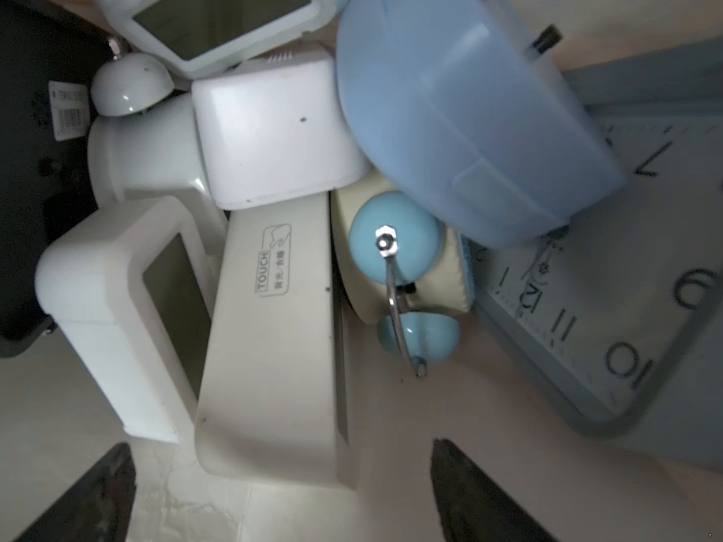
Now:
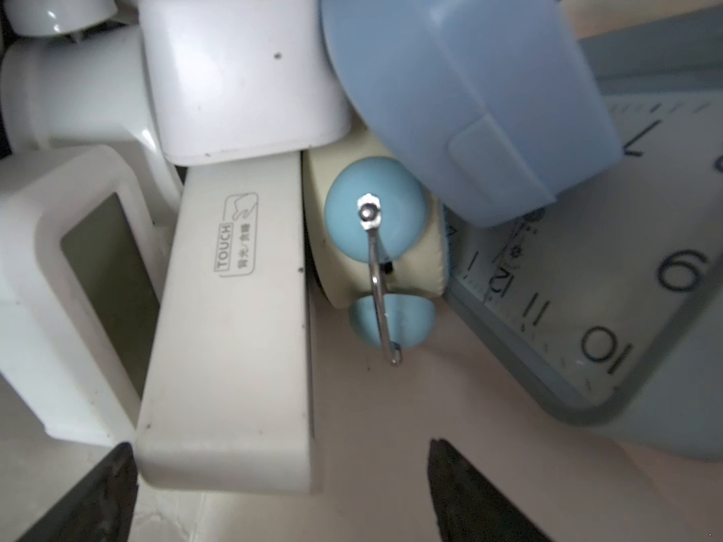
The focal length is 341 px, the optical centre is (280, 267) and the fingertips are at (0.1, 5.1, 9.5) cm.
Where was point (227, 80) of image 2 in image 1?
[262, 141]
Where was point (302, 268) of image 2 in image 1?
[329, 288]
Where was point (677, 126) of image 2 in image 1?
[687, 148]
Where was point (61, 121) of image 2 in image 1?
[133, 177]
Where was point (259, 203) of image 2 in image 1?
[292, 233]
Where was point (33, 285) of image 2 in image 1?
[125, 310]
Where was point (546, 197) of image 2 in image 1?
[555, 222]
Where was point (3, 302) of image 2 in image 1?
[103, 323]
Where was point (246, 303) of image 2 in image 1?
[282, 318]
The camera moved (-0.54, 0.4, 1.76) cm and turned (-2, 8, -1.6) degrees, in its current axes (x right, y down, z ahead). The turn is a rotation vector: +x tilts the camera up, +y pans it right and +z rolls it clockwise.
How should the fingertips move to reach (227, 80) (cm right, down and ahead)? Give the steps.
Match in image 1: (262, 141)
Lens distortion: small
Without the rotation = (262, 141) rotated by (2, -8, 1.6) degrees = (217, 124)
Disparity in y = 124 - 80 = 44 px
Pixels from centre = 124 - 267 = -143 px
Depth = (focal length · move down - pixels from centre · move ahead) / disparity = (341 · 0.4 - (-143) · 1.76) / 44 = (136.4 - (-251.68)) / 44 = 388.08 / 44 = 8.8 cm
Right of the camera ≈ -1.4 cm
Down from the camera ≈ -4.5 cm
Offset = (right, down, depth) - fingertips = (-1.4, -4.5, 8.8) - (0.1, 5.1, 9.5) = (-1.5, -9.6, -0.7) cm
Between the fingers? no
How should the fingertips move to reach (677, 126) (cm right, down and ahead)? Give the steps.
Match in image 1: (687, 148)
Lens distortion: small
Without the rotation = (687, 148) rotated by (2, -8, 1.6) degrees = (594, 161)
Disparity in x = 594 - 677 = -83 px
Pixels from centre = 594 - 280 = 314 px
Depth = (focal length · move right - pixels from centre · move ahead) / disparity = (341 · (-0.54) - 314 · 1.76) / (-83) = (-184.14 - 552.64) / (-83) = -736.78 / (-83) = 8.9 cm
Right of the camera ≈ 10.4 cm
Down from the camera ≈ -3.5 cm
Offset = (right, down, depth) - fingertips = (10.4, -3.5, 8.9) - (0.1, 5.1, 9.5) = (10.3, -8.6, -0.6) cm
Between the fingers? no
